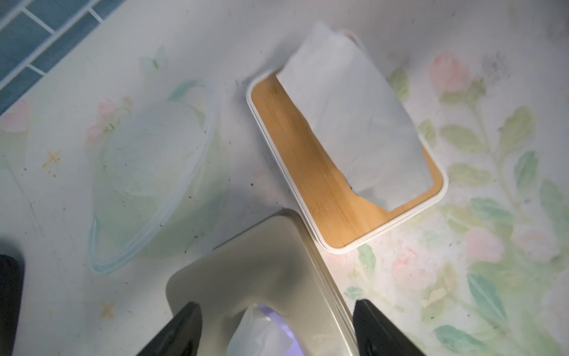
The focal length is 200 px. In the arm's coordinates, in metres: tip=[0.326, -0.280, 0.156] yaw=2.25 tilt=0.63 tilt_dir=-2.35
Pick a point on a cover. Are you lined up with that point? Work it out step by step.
Cover: pixel (246, 262)
Spot straight below the gripper: (283, 280)
Error right in the image ≈ -0.025 m
Error up in the image ≈ 0.012 m
Image right, in the arm's axes = (cos(yaw), sin(yaw)) = (cos(2.25), sin(2.25)) = (-0.628, 0.778)
Image up, in the arm's axes = (-sin(yaw), cos(yaw)) = (-0.778, -0.628)
Move = error right × image right + error up × image up = -0.025 × (-0.628, 0.778) + 0.012 × (-0.778, -0.628) = (0.006, -0.027) m
New position = tip + move = (0.326, -0.280) + (0.006, -0.027) = (0.332, -0.307) m
Distance to move = √(0.006² + (-0.027)²) = 0.028 m
Lined up (within 0.02 m)? 0.028 ≥ 0.02, so no
